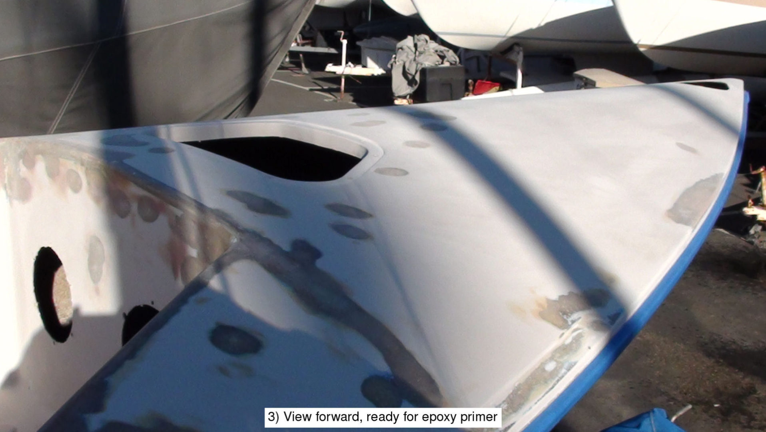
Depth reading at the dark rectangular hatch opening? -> 2.75 m
